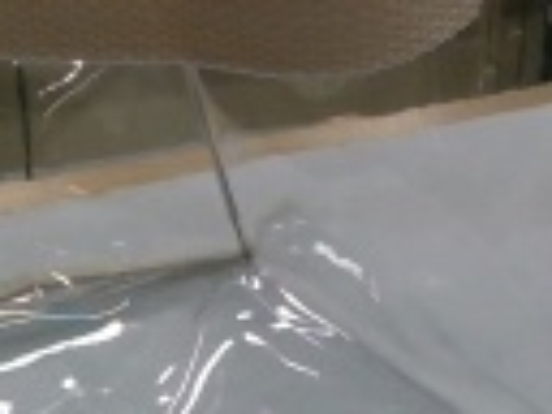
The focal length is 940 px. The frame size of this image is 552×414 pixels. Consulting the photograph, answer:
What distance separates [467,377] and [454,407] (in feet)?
0.07

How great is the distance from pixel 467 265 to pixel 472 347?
0.07 m

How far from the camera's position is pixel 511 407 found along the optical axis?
0.961 feet

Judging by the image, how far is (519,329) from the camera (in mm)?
344

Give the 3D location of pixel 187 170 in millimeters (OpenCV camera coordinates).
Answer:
(-48, -19, 517)

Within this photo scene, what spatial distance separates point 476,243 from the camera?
0.42 metres

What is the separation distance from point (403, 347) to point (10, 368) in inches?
5.41

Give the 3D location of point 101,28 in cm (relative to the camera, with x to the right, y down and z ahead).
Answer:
(-2.2, -2.2, 12.1)

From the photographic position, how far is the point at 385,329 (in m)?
0.34

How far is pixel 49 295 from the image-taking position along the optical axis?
372mm

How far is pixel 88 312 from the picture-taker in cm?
35.8

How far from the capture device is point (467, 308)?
0.36 metres

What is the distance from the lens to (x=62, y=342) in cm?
33.7

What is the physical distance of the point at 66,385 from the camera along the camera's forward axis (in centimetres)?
30.9

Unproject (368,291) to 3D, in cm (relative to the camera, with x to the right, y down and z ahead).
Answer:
(3.7, 3.4, 37.6)
